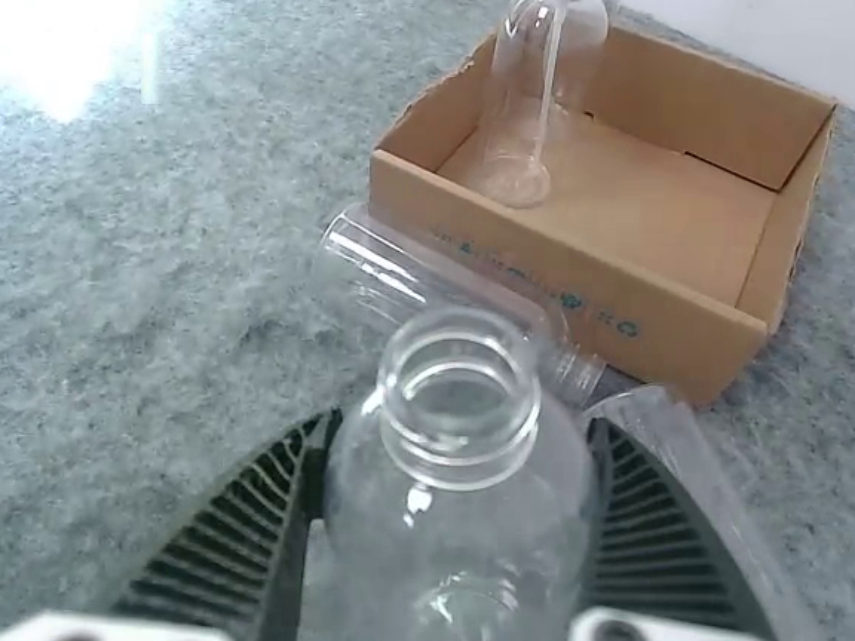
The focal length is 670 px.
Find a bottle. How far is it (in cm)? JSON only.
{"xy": [552, 33], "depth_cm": 26.3}
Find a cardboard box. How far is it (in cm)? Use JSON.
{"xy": [664, 241], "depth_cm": 32.5}
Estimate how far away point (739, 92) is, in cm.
32.5
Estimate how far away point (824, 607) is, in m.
0.227
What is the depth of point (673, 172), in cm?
35.5
